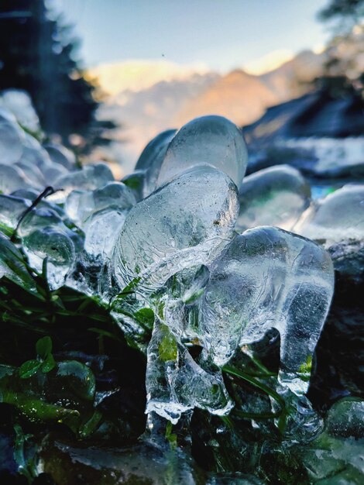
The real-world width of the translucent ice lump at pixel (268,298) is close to 6.5 centimeters.
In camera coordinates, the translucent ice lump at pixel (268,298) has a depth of 29.4 centimeters.
